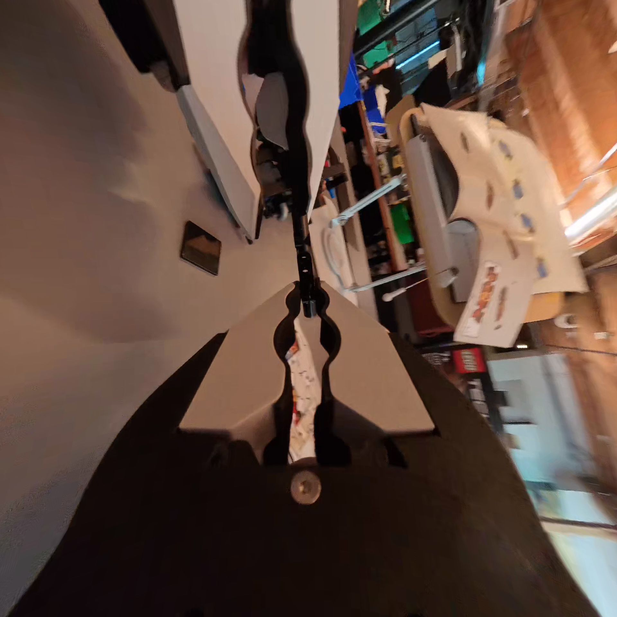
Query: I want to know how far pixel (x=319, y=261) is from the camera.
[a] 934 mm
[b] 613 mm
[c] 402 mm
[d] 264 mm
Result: [c] 402 mm
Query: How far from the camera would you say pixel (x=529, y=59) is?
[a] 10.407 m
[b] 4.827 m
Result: [b] 4.827 m
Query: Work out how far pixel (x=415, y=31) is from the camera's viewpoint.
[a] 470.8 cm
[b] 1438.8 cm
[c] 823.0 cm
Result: [a] 470.8 cm
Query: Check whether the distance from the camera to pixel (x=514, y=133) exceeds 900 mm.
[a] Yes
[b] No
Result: [b] No
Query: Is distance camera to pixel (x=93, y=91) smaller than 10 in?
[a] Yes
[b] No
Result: [a] Yes
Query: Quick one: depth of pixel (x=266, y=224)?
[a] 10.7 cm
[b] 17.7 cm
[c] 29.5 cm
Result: [c] 29.5 cm
